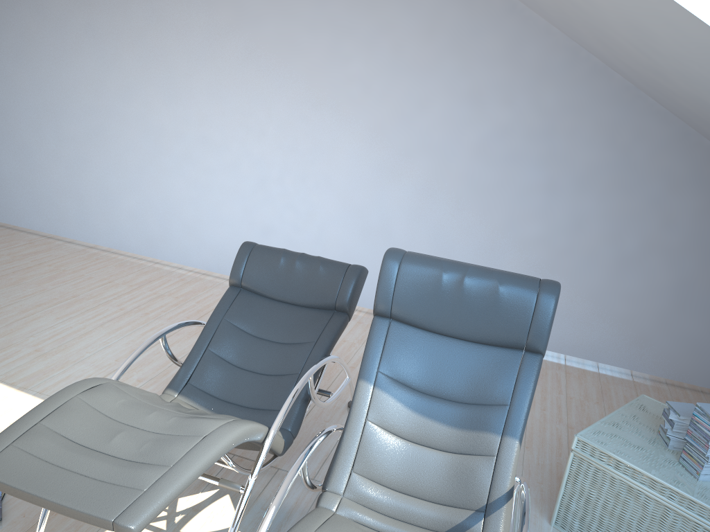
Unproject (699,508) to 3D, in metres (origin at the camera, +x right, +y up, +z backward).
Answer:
(1.38, -0.97, -2.46)

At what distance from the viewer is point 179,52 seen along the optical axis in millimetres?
5209

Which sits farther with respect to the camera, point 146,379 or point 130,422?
point 146,379

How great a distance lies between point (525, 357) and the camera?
246 centimetres

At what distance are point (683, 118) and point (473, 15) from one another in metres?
1.60

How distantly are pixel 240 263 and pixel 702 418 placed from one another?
2354mm

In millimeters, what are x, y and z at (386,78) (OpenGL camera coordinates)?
(243, 1447, -4743)

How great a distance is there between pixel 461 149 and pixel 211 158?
7.14ft

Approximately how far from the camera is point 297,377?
9.84 feet

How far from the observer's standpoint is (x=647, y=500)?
8.55 feet

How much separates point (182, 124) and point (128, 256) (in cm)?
142

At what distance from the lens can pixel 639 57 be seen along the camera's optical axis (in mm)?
2905

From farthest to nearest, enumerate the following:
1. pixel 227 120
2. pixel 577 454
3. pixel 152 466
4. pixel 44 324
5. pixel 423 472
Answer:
pixel 227 120 > pixel 44 324 > pixel 577 454 > pixel 423 472 > pixel 152 466

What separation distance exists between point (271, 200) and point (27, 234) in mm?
2704

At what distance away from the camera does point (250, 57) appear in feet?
16.5

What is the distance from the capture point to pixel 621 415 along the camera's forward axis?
9.99ft

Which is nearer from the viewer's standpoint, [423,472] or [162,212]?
[423,472]

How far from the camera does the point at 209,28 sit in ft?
16.6

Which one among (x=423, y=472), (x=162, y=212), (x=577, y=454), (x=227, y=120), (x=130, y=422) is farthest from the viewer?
(x=162, y=212)

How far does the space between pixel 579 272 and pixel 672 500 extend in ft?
7.76

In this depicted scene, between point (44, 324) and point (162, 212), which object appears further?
point (162, 212)

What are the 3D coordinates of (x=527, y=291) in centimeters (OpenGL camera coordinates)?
(69, -10, -245)

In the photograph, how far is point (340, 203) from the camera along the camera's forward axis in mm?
5117
